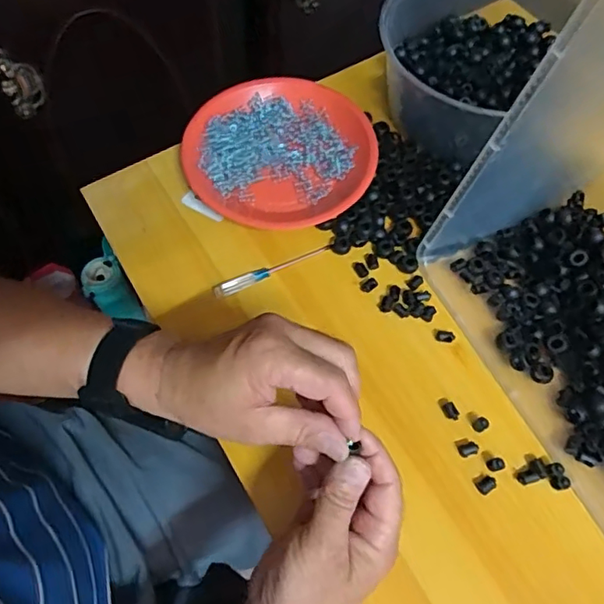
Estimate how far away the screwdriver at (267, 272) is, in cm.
51.1
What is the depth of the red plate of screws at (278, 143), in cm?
56.8
